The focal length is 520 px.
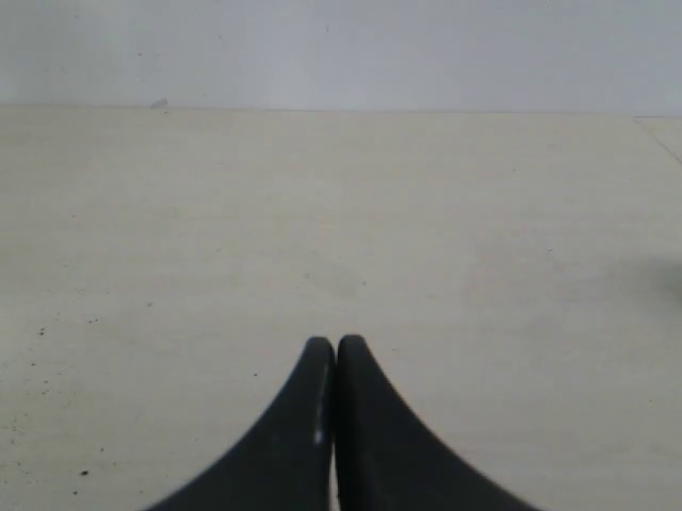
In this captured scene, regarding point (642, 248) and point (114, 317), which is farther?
point (642, 248)

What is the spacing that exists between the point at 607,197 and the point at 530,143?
0.13m

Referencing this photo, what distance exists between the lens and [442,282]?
412mm

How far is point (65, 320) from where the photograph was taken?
1.223 feet

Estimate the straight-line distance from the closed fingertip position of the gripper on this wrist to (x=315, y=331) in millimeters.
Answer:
250

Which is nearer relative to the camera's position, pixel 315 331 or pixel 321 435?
pixel 321 435

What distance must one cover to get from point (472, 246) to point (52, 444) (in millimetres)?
332

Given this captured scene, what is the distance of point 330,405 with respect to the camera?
9.3 cm

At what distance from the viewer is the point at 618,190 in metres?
0.53

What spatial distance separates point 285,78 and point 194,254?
307mm

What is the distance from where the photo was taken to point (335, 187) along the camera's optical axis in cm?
52.8

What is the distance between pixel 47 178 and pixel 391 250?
0.36 m

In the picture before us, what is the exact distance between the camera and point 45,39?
2.073 feet

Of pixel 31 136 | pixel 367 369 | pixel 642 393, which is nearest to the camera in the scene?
pixel 367 369

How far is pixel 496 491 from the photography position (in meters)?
0.06

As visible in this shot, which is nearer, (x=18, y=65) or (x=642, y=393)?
(x=642, y=393)

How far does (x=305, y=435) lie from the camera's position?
0.08m

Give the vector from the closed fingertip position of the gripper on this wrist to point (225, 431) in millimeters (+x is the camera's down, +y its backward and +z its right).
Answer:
(81, -183, -65)

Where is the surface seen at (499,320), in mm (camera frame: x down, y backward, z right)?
(62, -379, 115)

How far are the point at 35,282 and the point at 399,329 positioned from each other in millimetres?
278

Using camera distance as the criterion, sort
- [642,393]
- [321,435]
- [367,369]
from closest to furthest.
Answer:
[321,435], [367,369], [642,393]

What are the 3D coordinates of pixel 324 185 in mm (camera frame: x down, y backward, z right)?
(-49, -532, -15)

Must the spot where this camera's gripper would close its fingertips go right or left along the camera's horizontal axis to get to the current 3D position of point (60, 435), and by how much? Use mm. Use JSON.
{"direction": "left", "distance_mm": 157}

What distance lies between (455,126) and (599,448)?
0.44 meters

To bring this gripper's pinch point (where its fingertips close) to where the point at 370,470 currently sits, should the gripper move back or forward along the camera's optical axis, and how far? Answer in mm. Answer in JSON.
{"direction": "back", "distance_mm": 51}

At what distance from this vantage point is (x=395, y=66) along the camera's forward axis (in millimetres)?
639

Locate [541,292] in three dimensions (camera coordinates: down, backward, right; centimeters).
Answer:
(4.5, -40.5, 15.5)
